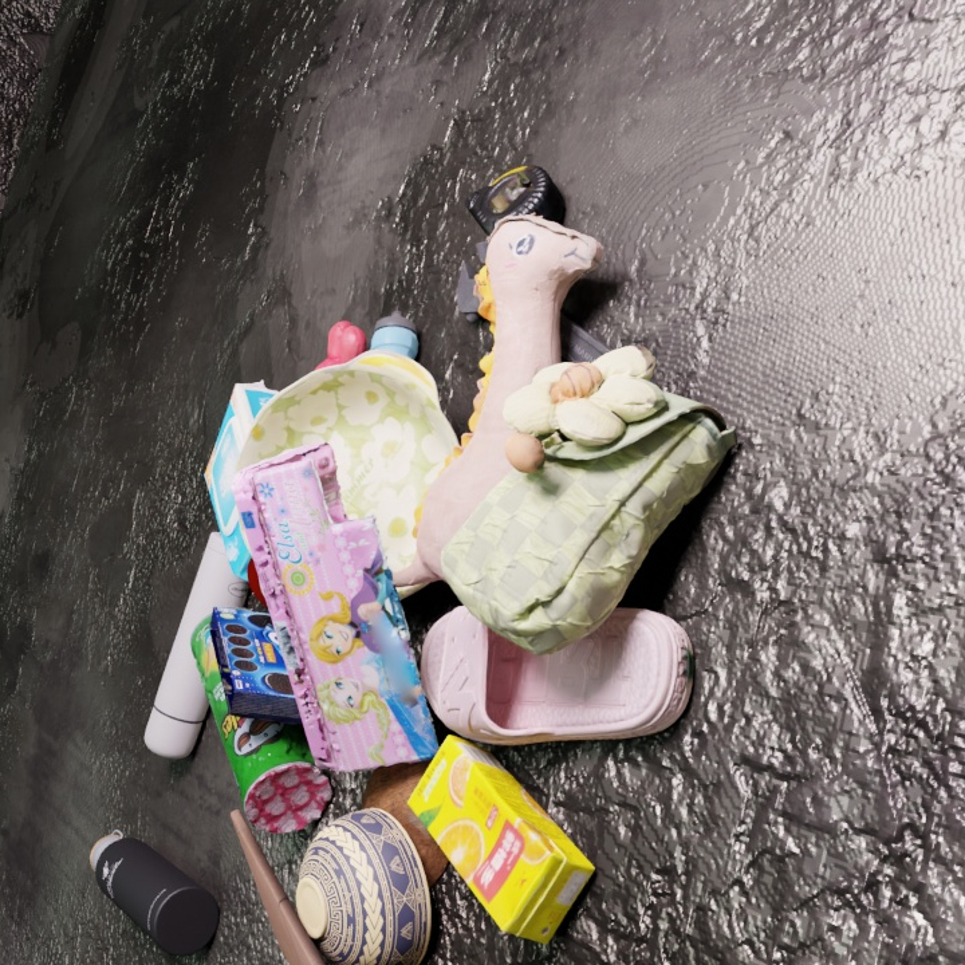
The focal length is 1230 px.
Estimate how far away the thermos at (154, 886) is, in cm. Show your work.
Edge pixels: (99, 839), (210, 943)
Real size across the view: about 14.5 cm
Size in pixels = sqrt((210 - 99)^2 + (943 - 839)^2) = 152 px
Depth = focal length * real size / size in pixels = 1230 * 14.5 / 152 = 117.3 cm
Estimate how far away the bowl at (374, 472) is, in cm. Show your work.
Edge pixels: (240, 447), (416, 552)
Real size across the view: about 15.9 cm
Size in pixels = sqrt((416 - 240)^2 + (552 - 447)^2) = 205 px
Depth = focal length * real size / size in pixels = 1230 * 15.9 / 205 = 95.4 cm
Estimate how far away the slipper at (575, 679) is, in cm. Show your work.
Edge pixels: (420, 676), (692, 678)
Real size across the view: about 17.1 cm
Size in pixels = sqrt((692 - 420)^2 + (678 - 676)^2) = 272 px
Depth = focal length * real size / size in pixels = 1230 * 17.1 / 272 = 77.3 cm
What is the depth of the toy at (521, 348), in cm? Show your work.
Edge pixels: (554, 220), (410, 586)
Real size across the view: about 27.5 cm
Size in pixels = sqrt((554 - 410)^2 + (586 - 220)^2) = 393 px
Depth = focal length * real size / size in pixels = 1230 * 27.5 / 393 = 86.1 cm
